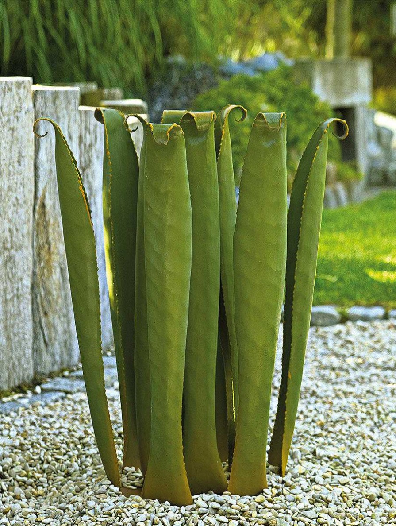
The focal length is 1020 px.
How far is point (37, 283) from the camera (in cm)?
335.5
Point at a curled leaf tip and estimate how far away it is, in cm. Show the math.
Position in the image: (200, 119)
Edges: (181, 117), (215, 120)
Size in the image = √((215 - 181)² + (120 - 117)²) = 34 px
Real size ≈ 7.9 cm
Distance = focal length · real size / size in the image = 1020 · 7.9 / 34 = 237.0 cm
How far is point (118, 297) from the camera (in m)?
2.561
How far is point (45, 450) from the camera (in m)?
2.850
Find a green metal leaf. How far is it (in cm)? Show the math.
Position in the image: (202, 305)
Edges: (199, 114), (202, 492)
Size in the image = √((202 - 199)² + (492 - 114)²) = 378 px
Real size ≈ 91.3 cm
Distance = focal length · real size / size in the image = 1020 · 91.3 / 378 = 246.4 cm
